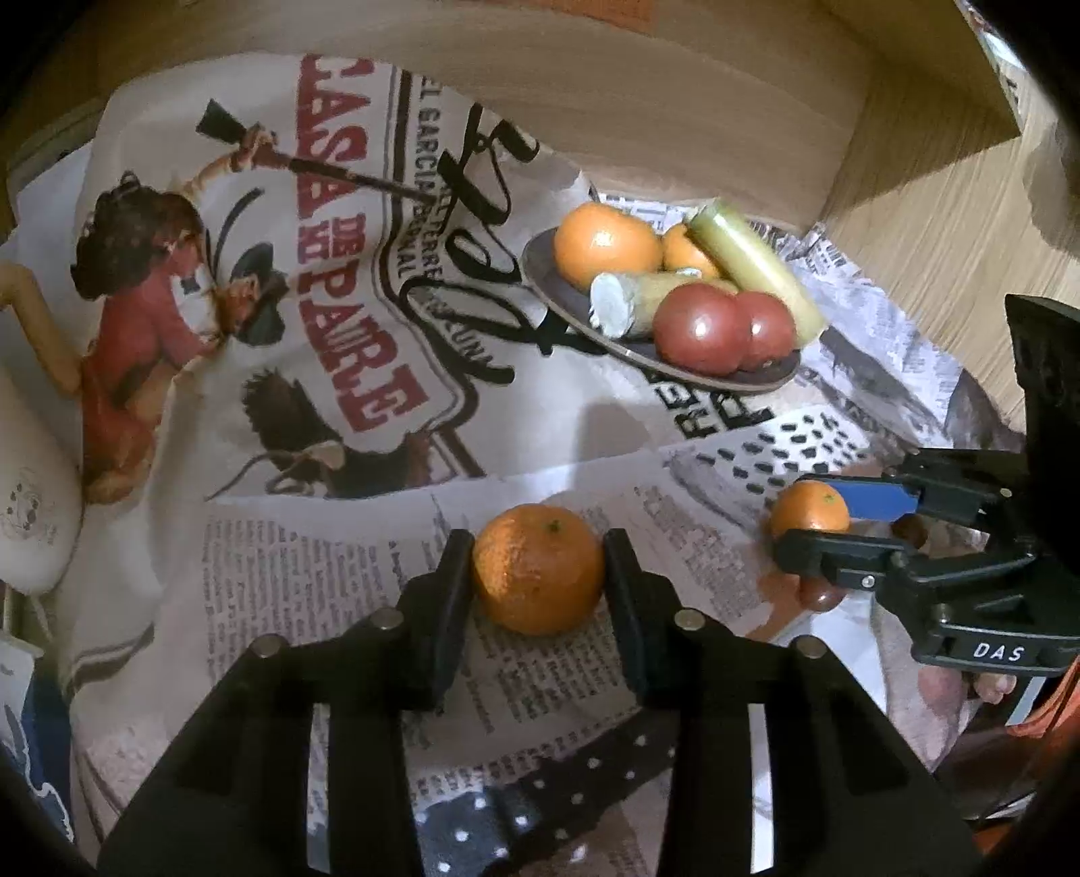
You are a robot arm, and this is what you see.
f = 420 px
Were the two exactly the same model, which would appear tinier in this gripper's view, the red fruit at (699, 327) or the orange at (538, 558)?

the red fruit

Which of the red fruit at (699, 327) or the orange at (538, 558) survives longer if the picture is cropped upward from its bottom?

the red fruit

